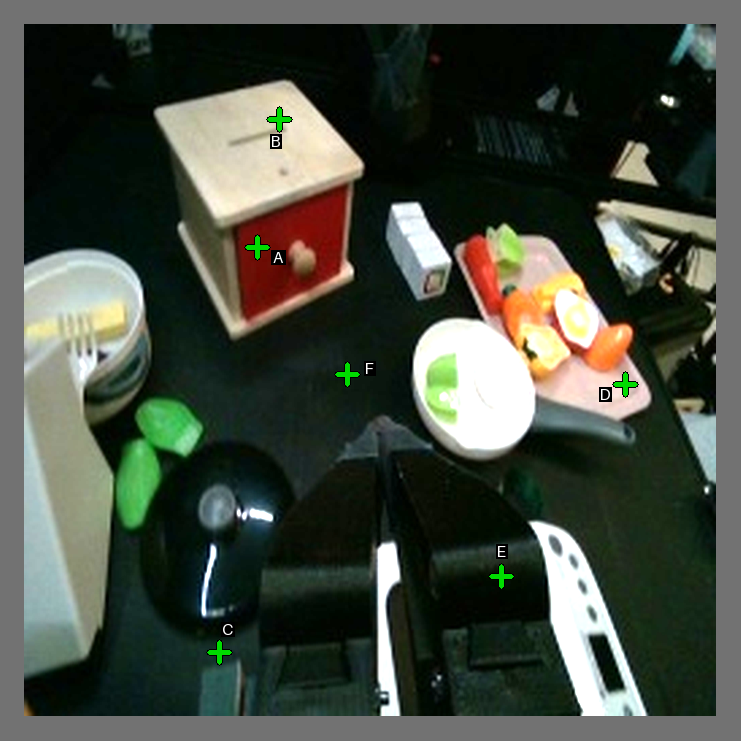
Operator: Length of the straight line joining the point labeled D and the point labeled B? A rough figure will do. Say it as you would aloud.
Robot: Sixteen inches
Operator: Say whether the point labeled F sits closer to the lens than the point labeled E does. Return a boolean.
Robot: False
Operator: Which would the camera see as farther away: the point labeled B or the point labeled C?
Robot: The point labeled B
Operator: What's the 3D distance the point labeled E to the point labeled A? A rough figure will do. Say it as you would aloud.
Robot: Thirteen inches
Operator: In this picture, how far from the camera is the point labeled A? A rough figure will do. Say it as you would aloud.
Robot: Fourteen inches
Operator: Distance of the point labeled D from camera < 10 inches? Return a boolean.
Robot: False
